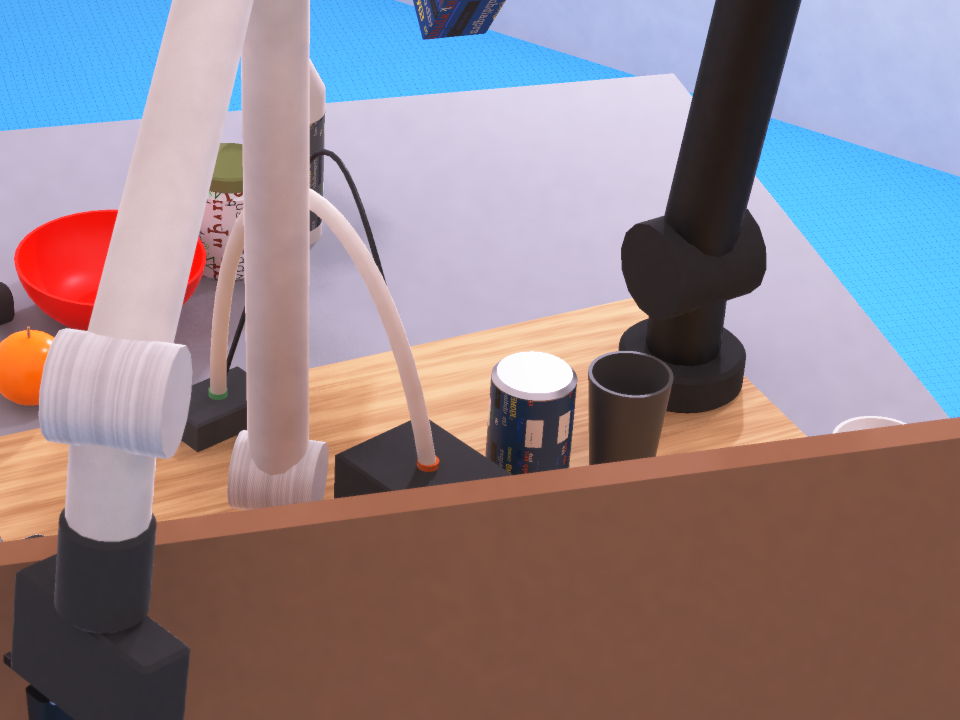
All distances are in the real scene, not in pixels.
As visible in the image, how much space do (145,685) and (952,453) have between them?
51.5cm

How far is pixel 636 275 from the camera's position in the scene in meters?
2.055

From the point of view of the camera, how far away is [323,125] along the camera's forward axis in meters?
2.233

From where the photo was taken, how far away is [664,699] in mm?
1482

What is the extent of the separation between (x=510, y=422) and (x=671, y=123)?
72.4 centimetres

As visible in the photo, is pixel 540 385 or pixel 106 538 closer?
pixel 106 538

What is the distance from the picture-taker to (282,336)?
158.8 centimetres

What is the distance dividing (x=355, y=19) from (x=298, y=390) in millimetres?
3183

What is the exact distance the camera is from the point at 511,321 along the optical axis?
7.185 ft

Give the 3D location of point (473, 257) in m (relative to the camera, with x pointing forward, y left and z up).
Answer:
(2.280, 0.006, 0.094)

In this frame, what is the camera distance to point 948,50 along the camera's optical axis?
166.76 inches

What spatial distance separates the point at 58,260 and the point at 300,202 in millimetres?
699

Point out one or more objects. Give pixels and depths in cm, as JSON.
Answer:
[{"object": "cup", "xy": [626, 405], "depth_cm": 189.8}]

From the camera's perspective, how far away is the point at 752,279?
2051 mm

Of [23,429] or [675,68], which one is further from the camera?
[675,68]

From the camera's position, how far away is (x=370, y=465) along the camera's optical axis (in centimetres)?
182.5

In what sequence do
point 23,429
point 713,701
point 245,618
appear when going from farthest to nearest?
1. point 23,429
2. point 713,701
3. point 245,618

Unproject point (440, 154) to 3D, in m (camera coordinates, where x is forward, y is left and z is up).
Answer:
(2.445, 0.039, 0.202)
